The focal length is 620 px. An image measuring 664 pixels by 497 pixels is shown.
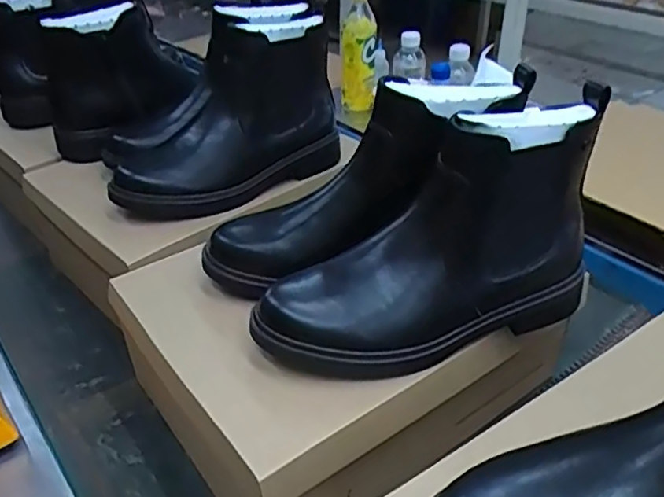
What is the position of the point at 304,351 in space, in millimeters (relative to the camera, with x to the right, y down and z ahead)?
(-20, 74, 444)

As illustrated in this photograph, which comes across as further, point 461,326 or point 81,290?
point 81,290

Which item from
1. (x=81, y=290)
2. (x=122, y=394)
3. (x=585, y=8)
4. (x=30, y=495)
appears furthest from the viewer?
(x=585, y=8)

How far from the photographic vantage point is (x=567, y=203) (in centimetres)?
45.3

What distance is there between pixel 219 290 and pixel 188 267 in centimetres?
4.8

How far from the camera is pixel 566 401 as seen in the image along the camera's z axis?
0.435m

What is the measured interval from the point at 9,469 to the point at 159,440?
0.410ft

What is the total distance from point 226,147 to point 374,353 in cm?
30.8

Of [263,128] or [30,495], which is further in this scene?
[263,128]

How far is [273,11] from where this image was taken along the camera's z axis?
68.4cm

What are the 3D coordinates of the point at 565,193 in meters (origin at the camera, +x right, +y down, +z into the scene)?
(0.170, -0.040, 0.449)

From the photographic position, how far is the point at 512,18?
1092 millimetres

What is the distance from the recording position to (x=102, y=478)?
523 millimetres

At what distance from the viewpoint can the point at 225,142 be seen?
64.5 centimetres

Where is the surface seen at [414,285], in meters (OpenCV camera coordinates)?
(0.060, 0.027, 0.453)

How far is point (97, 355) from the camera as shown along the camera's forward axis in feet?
2.122

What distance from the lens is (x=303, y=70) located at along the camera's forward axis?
651 millimetres

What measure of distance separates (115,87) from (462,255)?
495 millimetres

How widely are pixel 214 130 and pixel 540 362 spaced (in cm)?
39.1

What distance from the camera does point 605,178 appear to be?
3.232 ft

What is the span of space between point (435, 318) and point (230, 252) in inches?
7.10

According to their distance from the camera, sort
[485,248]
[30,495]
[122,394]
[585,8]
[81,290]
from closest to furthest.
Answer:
1. [485,248]
2. [30,495]
3. [122,394]
4. [81,290]
5. [585,8]

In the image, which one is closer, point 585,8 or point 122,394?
point 122,394
